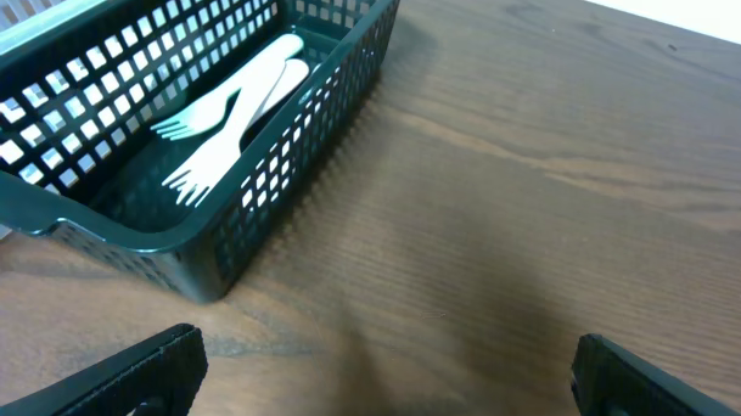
[INFO] left-right and up-down from the gripper's centerline to the black basket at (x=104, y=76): Left: 155 millimeters, then up: 52 millimeters
[INFO] the black basket forward separation from the gripper tips along the gripper's axis: 152 millimeters
